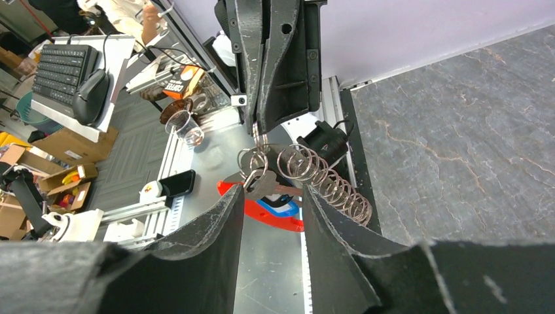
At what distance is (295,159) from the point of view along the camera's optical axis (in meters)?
0.18

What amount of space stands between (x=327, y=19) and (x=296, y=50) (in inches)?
20.47

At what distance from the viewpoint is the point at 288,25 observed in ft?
0.65

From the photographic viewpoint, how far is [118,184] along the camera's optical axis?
2.33m

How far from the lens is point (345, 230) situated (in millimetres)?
87

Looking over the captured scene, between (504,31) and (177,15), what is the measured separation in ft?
2.56

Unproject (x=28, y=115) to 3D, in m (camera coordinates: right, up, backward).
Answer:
(-2.085, 0.355, -2.348)

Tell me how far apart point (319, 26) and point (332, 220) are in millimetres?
176

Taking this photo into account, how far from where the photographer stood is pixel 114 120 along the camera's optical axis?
304.8cm

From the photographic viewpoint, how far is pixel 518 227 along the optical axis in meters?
0.44

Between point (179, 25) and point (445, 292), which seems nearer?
point (445, 292)

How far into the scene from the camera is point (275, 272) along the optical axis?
1.846ft

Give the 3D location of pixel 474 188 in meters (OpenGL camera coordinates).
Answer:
(0.351, -0.054, -0.496)

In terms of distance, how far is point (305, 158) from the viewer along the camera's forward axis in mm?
182

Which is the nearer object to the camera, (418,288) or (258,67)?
(418,288)

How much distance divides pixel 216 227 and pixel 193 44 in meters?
0.69

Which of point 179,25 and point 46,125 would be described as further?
point 46,125

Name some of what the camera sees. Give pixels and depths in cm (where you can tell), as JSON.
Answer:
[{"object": "red strap", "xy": [262, 212]}, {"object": "blue tag", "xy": [283, 210], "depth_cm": 21.4}, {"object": "keys", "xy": [259, 182], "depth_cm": 17.7}, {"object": "silvery coiled cord", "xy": [327, 186]}]
